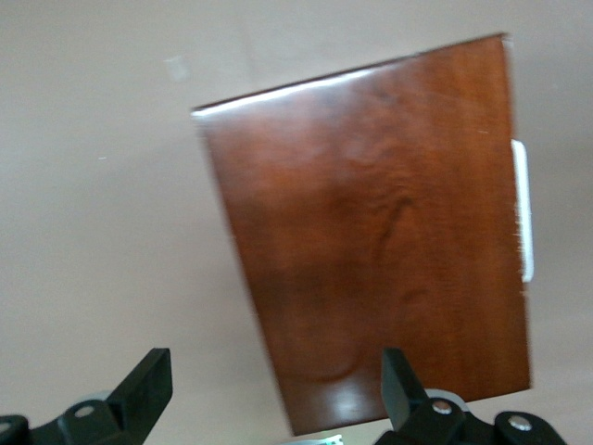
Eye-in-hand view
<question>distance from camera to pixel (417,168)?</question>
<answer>11.9 in</answer>
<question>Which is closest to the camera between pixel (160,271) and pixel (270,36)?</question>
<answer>Pixel (270,36)</answer>
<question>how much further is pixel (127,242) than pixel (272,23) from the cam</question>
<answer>3.0 in</answer>
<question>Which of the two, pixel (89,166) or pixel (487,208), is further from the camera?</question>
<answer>Pixel (89,166)</answer>
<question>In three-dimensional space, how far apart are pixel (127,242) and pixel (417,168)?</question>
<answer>17.0 in</answer>
